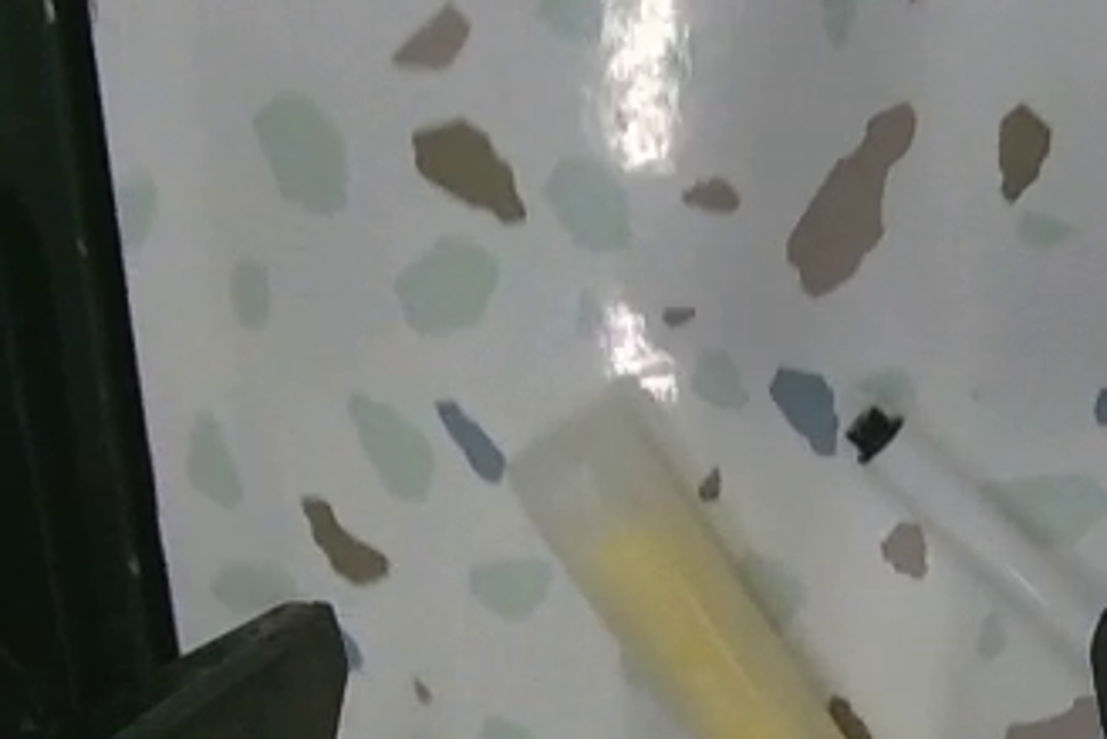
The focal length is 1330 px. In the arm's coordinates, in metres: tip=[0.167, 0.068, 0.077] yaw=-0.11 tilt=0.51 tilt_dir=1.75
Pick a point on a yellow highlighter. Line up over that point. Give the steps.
Yellow highlighter: pixel (602, 490)
Spot straight below the gripper: (785, 416)
Gap right in the image ≈ -0.031 m
Gap up in the image ≈ -0.016 m
Image right, in the arm's axes = (cos(yaw), sin(yaw)) = (cos(-0.11), sin(-0.11)) = (0.994, -0.110)
Image up, in the arm's axes = (-sin(yaw), cos(yaw)) = (0.110, 0.994)
Move = gap right · image right + gap up · image up = -0.031 · (0.994, -0.110) + (-0.016) · (0.110, 0.994) = (-0.033, -0.012) m
Goal = tip + move = (0.167, 0.068) + (-0.033, -0.012) = (0.134, 0.056) m
Length of the move = √((-0.033)² + (-0.012)²) = 0.035 m
Lined up already (within 0.02 m)? 0.035 ≥ 0.02, so no
